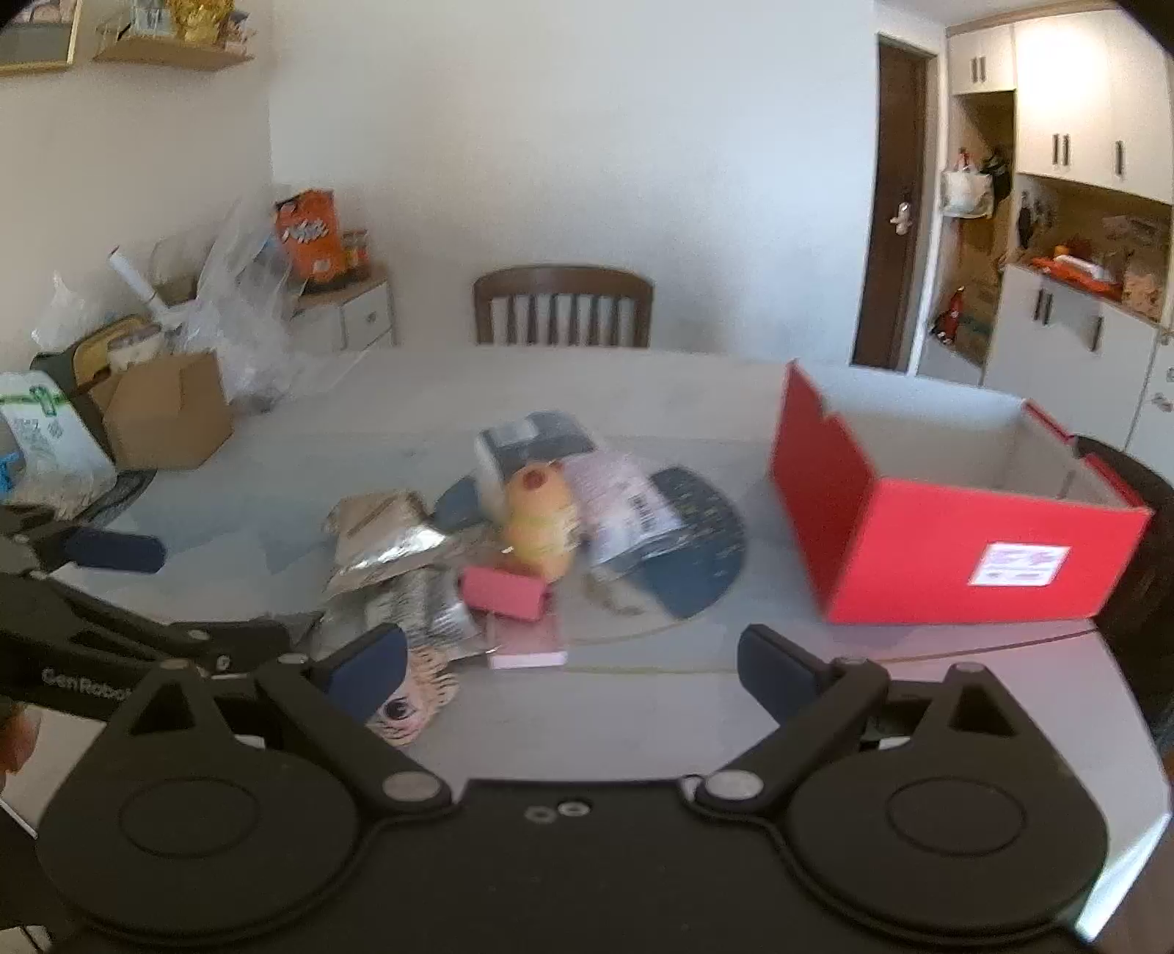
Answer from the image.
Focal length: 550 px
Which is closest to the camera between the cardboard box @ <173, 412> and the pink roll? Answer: The pink roll
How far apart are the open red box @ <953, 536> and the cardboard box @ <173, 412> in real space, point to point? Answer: 68.3 cm
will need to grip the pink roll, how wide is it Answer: 2.7 cm
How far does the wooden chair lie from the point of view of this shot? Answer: 136.7 cm
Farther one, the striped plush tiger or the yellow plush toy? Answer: The yellow plush toy
